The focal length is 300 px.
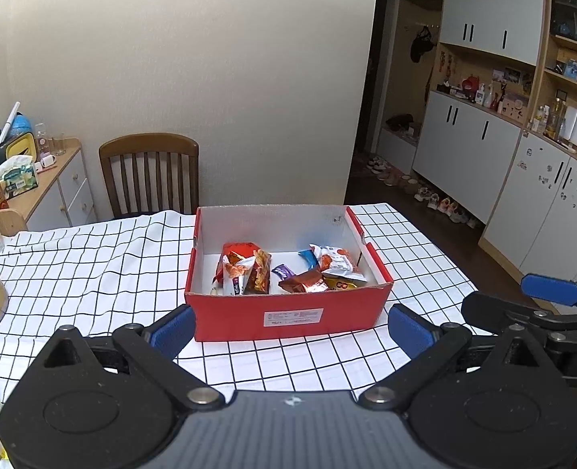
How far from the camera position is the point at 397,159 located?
286.3 cm

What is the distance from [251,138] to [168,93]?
1.375 ft

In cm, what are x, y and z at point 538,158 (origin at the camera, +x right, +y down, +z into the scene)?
(160.8, -49.3, 139.4)

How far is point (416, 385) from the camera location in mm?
61

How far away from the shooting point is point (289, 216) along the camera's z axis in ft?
1.808

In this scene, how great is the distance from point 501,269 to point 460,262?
0.365m

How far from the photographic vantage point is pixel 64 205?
0.829 meters

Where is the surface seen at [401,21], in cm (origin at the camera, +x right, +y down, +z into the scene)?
(114.5, -217.7, 234.0)

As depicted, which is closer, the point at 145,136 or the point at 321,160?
the point at 145,136

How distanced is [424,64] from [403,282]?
297.6 cm

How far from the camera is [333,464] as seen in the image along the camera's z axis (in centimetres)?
4.1

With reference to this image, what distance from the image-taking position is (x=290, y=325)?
40.9cm

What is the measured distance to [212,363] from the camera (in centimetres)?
38.3

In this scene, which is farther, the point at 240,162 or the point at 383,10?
the point at 383,10

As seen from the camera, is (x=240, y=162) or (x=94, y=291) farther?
(x=240, y=162)

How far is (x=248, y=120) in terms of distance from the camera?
121.9 cm

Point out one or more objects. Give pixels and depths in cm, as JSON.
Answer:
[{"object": "wooden chair", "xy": [150, 171], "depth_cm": 117.9}, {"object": "brown wrapper", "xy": [303, 284], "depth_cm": 45.9}, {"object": "white packet", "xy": [336, 262], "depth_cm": 47.6}, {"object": "red-and-orange bag", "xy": [237, 253], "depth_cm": 50.4}, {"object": "red cardboard box", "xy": [255, 316], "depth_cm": 38.4}]

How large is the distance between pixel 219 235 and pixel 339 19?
3.621 feet
